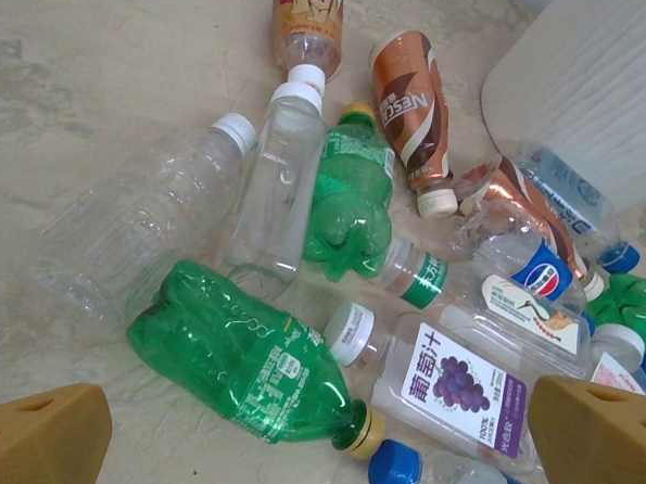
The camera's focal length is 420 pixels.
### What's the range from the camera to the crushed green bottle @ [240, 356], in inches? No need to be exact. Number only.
9

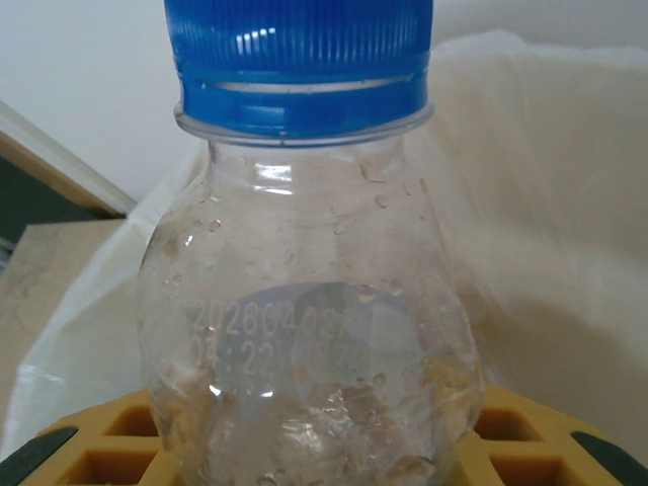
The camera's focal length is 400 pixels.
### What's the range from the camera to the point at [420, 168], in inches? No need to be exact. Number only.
7

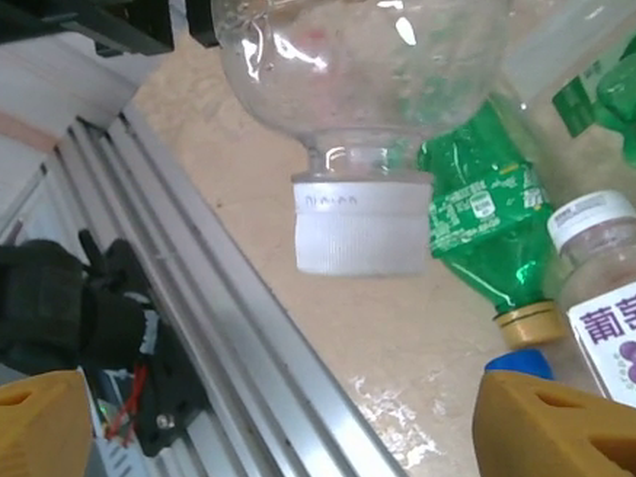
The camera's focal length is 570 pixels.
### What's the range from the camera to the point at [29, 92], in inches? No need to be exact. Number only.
24

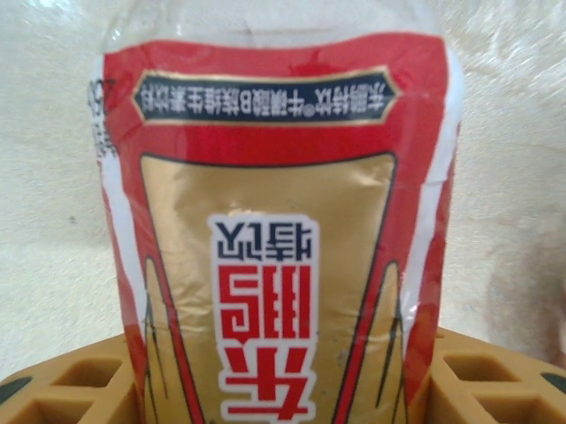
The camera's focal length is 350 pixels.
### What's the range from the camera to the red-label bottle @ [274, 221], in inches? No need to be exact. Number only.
2

